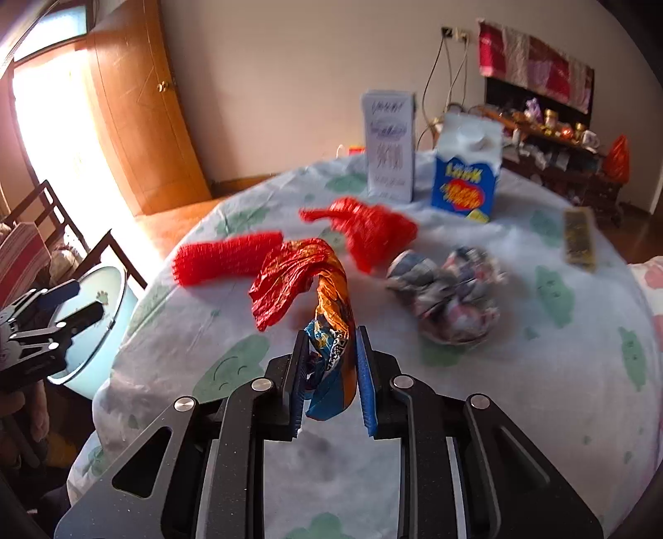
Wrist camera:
(1) I'm trying to tell which is farther from the camera, the spot at pixel (475, 260) or the spot at pixel (269, 469).
Solution: the spot at pixel (475, 260)
(2) Along the viewing direction, how far away is the spot at pixel (280, 105)?
Solution: 134.4 centimetres
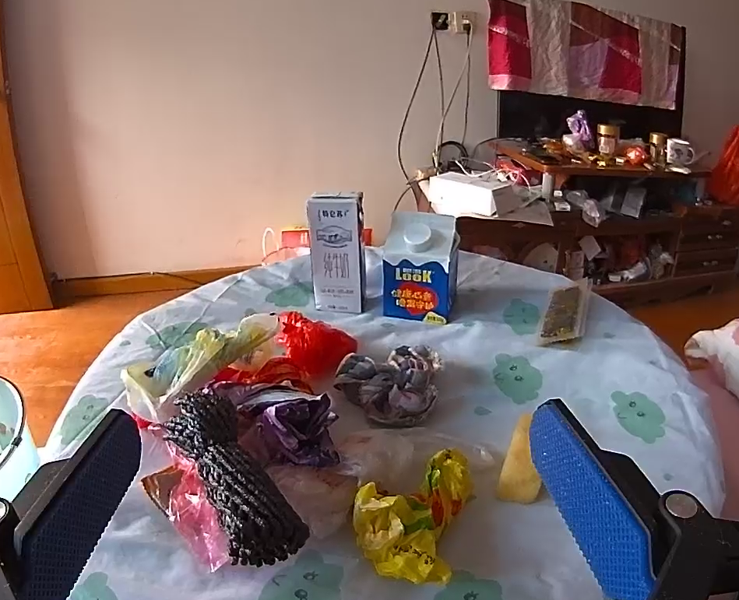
(3) I'm trying to tell which is farther from the camera, the spot at pixel (439, 21) or the spot at pixel (312, 426).
Solution: the spot at pixel (439, 21)
(4) Along the viewing direction, how far away is the spot at pixel (74, 43)?
Solution: 140.0 centimetres
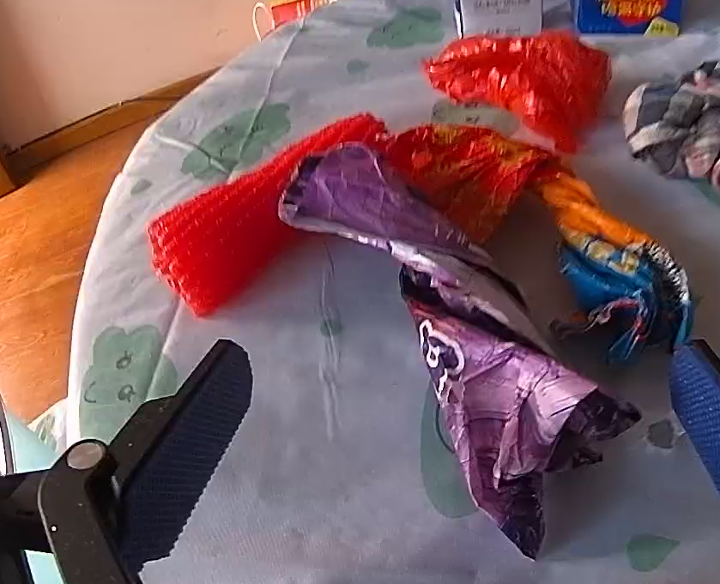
(5) I'm trying to tell which is farther from the camera, the spot at pixel (281, 332) or the spot at pixel (48, 358).
Solution: the spot at pixel (48, 358)
(6) Along the viewing direction, how far away is the spot at pixel (192, 7)?
Solution: 140.9 centimetres
